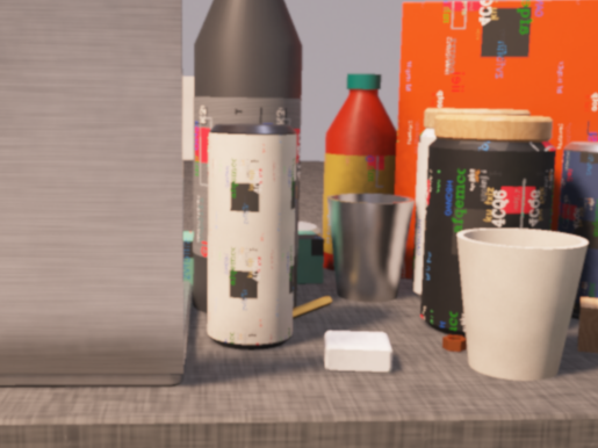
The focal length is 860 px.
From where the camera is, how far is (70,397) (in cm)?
42.5

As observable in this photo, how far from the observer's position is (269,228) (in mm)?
503

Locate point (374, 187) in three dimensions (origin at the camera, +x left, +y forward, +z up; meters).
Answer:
(-0.065, 0.742, 0.031)

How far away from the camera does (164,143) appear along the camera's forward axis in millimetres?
399

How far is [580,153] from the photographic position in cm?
59.7

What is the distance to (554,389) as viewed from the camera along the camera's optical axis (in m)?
0.461

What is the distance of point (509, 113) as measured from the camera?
0.615 metres

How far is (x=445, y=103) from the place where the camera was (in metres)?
0.706

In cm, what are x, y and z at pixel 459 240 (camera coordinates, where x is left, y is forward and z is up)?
(-9.0, 48.7, -0.9)

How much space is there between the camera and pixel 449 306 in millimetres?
552

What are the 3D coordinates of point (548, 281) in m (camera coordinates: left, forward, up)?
(-0.131, 0.459, -0.030)

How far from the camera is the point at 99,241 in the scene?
413 millimetres
